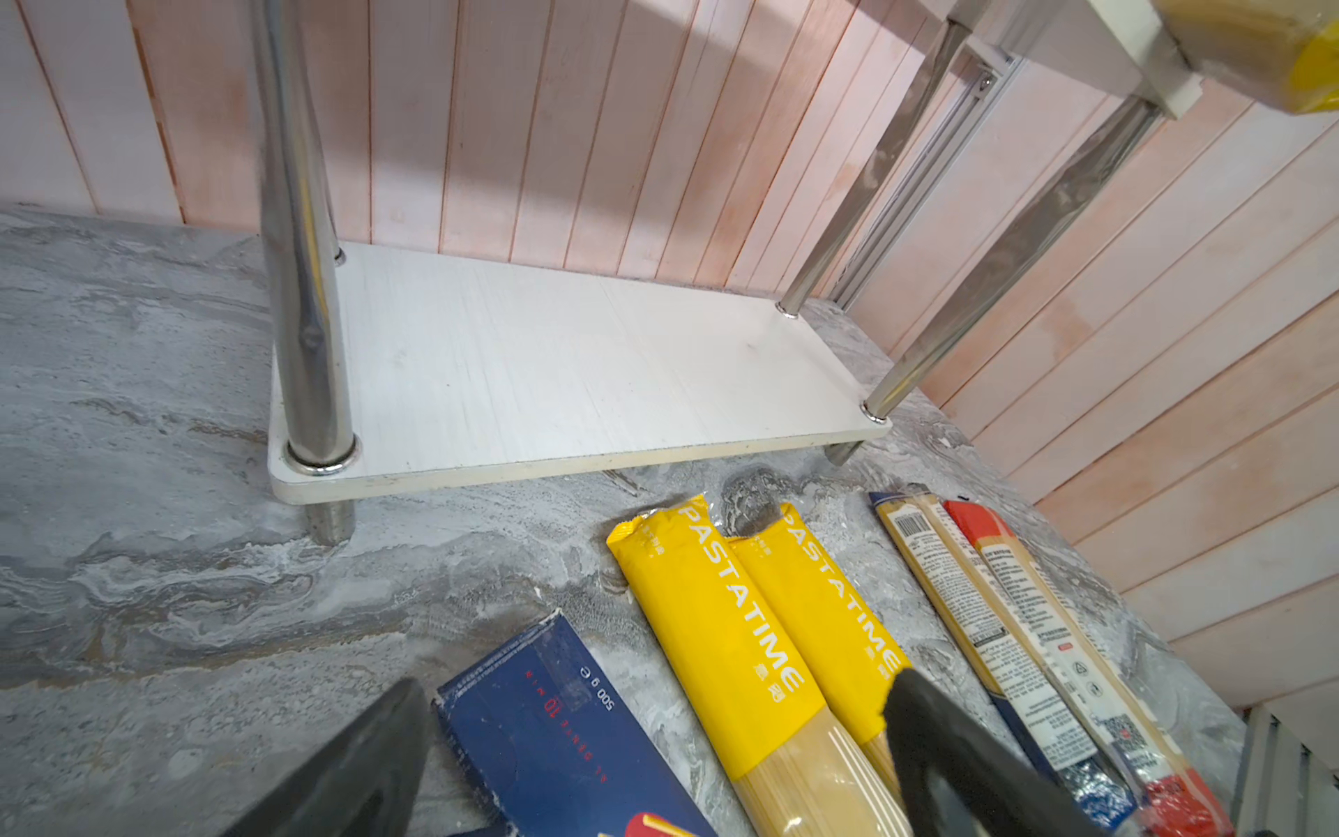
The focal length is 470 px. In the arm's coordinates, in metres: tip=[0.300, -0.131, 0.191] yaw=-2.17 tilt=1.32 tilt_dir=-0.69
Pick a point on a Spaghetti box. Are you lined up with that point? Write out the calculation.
Spaghetti box: pixel (546, 736)
Spot straight below the gripper: below the picture
Gap right in the picture ~ 0.002 m
Gap up in the picture ~ 0.036 m
Picture right, in the arm's axes = (cos(yaw), sin(yaw)) = (cos(-2.17), sin(-2.17)) = (-0.564, -0.826)
Picture up, in the arm's axes = (-sin(yaw), cos(yaw)) = (0.826, -0.564)
Move = gap right * picture right + gap up * picture up = 0.002 * (-0.564, -0.826) + 0.036 * (0.826, -0.564) = (0.029, -0.022) m
Target = tip + move = (0.300, -0.131) + (0.029, -0.022) = (0.329, -0.153) m
Distance to move = sqrt(0.029**2 + (-0.022)**2) = 0.036 m
Lined up (within 0.02 m)? 0.036 >= 0.02, so no
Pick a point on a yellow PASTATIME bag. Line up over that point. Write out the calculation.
Yellow PASTATIME bag: pixel (746, 678)
Spot straight below the gripper: below the picture
Gap right in the picture ~ 0.117 m
Gap up in the picture ~ 0.080 m
Picture right, in the arm's axes = (cos(yaw), sin(yaw)) = (cos(-2.17), sin(-2.17)) = (-0.564, -0.826)
Picture up, in the arm's axes = (-sin(yaw), cos(yaw)) = (0.826, -0.564)
Move = gap right * picture right + gap up * picture up = 0.117 * (-0.564, -0.826) + 0.080 * (0.826, -0.564) = (0.000, -0.142) m
Target = tip + move = (0.300, -0.131) + (0.000, -0.142) = (0.300, -0.273) m
Distance to move = sqrt(0.000**2 + (-0.142)**2) = 0.142 m
Lined up before moving (within 0.02 m)? 0.142 >= 0.02, so no
